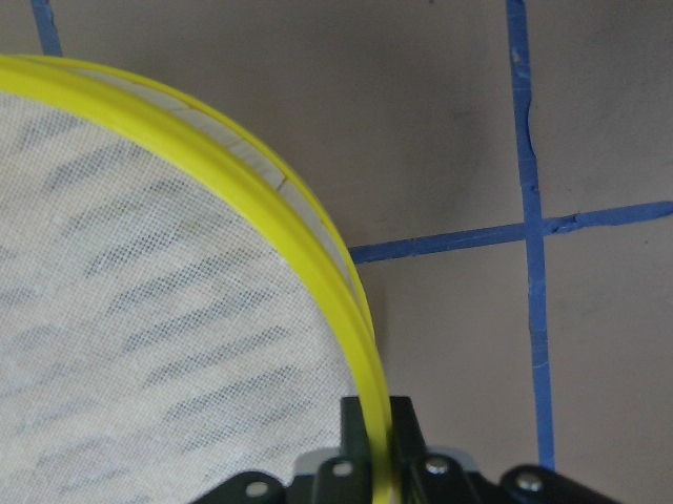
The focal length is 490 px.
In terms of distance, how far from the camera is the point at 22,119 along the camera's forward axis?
0.462 feet

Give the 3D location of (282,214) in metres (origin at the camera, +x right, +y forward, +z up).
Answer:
(-0.014, 0.122, 0.009)

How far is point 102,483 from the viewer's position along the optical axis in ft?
0.59

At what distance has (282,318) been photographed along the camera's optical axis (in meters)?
0.16

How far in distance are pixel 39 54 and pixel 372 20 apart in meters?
0.18

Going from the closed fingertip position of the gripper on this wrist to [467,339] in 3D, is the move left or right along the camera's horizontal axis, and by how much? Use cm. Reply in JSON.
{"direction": "right", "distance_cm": 6.5}

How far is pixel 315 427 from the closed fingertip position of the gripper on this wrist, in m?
0.02

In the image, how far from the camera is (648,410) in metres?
0.30

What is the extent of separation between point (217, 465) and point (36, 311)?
0.271 feet

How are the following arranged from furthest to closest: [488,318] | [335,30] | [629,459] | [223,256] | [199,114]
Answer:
[629,459]
[488,318]
[335,30]
[223,256]
[199,114]

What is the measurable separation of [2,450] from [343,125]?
207 mm

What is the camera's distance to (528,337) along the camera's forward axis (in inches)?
11.44

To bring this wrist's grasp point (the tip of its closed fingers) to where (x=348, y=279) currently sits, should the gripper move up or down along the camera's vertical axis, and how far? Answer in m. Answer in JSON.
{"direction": "up", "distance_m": 0.049}

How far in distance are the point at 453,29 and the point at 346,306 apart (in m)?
0.19

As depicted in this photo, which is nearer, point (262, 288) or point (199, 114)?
point (199, 114)

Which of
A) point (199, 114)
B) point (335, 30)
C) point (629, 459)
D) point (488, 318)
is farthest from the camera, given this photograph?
point (629, 459)

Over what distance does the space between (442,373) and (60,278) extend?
215mm

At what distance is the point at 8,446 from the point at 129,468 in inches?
1.74

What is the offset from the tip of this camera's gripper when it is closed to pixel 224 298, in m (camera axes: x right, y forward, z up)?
(-0.050, 0.002, 0.042)

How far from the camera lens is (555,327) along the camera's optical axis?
0.29m

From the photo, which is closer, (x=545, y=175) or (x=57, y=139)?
(x=57, y=139)

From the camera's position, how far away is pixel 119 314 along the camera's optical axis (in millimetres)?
164

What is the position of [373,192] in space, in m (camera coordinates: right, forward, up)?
(0.019, 0.271, 0.033)

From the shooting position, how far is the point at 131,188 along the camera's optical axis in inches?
5.90

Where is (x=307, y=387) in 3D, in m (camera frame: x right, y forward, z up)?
(-0.011, 0.169, -0.047)

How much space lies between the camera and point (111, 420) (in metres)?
0.17

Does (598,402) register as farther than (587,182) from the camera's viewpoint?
Yes
